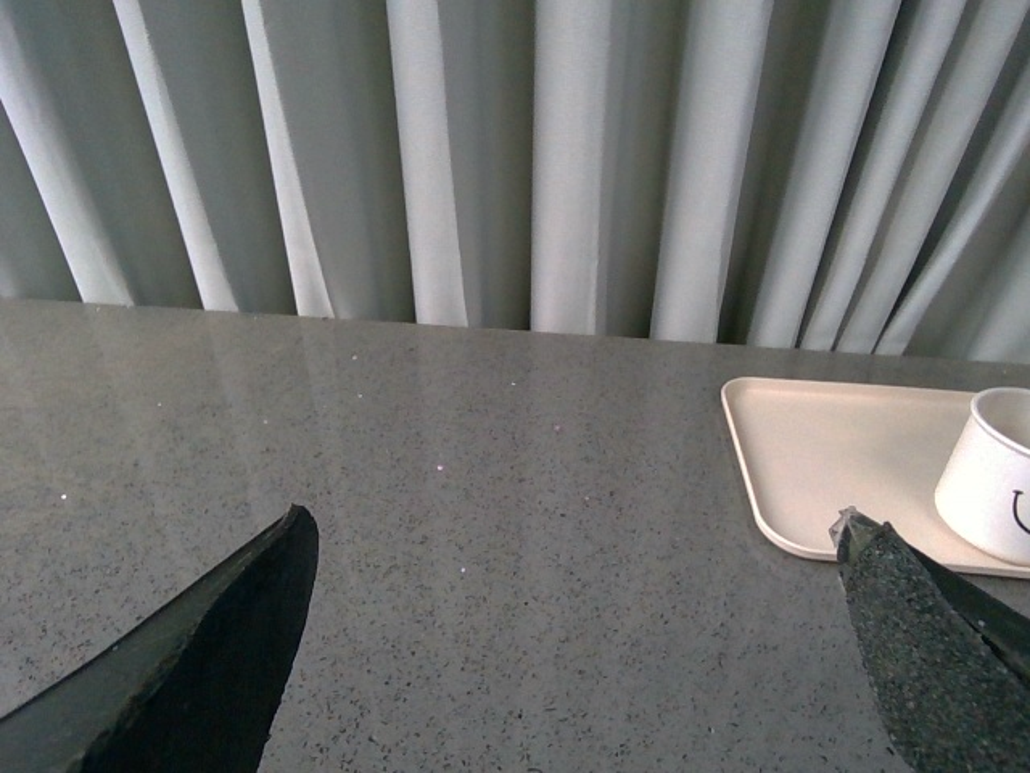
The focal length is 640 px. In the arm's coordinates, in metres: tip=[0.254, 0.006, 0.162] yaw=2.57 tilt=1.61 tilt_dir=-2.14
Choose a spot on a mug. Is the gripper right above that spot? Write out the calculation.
Mug: pixel (982, 495)
Spot straight below the gripper: below the image
Gap right in the image ≈ 0.289 m
Gap up in the image ≈ 0.243 m
Image right, in the arm's axes = (cos(yaw), sin(yaw)) = (cos(2.57), sin(2.57)) = (-0.841, 0.541)
Image up, in the arm's axes = (-sin(yaw), cos(yaw)) = (-0.541, -0.841)
Move = gap right · image right + gap up · image up = 0.289 · (-0.841, 0.541) + 0.243 · (-0.541, -0.841) = (-0.375, -0.048) m
Goal = tip + move = (0.254, 0.006) + (-0.375, -0.048) = (-0.121, -0.042) m
Length of the move = √((-0.375)² + (-0.048)²) = 0.378 m
Lined up (within 0.02 m)? 0.378 ≥ 0.02, so no
